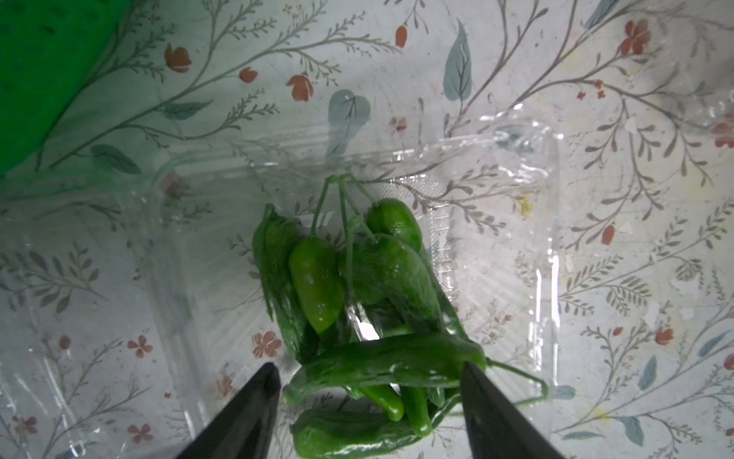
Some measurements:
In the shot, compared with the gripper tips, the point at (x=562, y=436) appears lower.
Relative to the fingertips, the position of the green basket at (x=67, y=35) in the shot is higher.
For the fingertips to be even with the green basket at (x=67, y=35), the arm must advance 7 centimeters.
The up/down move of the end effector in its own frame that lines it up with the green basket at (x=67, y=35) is 11 centimeters up.
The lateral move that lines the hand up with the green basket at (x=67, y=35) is 13 centimeters left.
